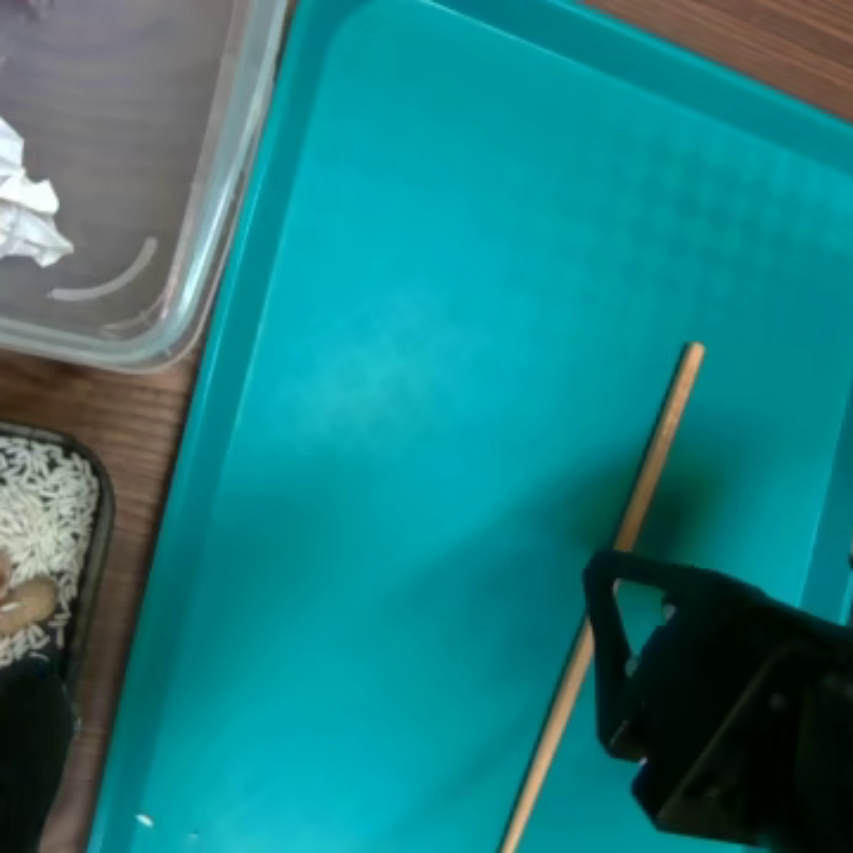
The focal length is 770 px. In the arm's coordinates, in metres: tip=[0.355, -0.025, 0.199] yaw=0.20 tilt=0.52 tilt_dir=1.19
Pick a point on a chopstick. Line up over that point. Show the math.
Chopstick: pixel (688, 366)
Going straight down, the gripper lands at: (272, 501)
Gap right in the image ≈ 0.178 m
Gap up in the image ≈ 0.056 m
Image right, in the arm's axes = (cos(yaw), sin(yaw)) = (cos(0.20), sin(0.20)) = (0.980, 0.199)
Image up, in the arm's axes = (-sin(yaw), cos(yaw)) = (-0.199, 0.980)
Move = gap right * image right + gap up * image up = 0.178 * (0.980, 0.199) + 0.056 * (-0.199, 0.980) = (0.163, 0.090) m
Goal = tip + move = (0.355, -0.025) + (0.163, 0.090) = (0.518, 0.065) m
Length of the move = sqrt(0.163^2 + 0.090^2) = 0.186 m
Lined up to begin with (within 0.02 m)? 0.186 >= 0.02, so no
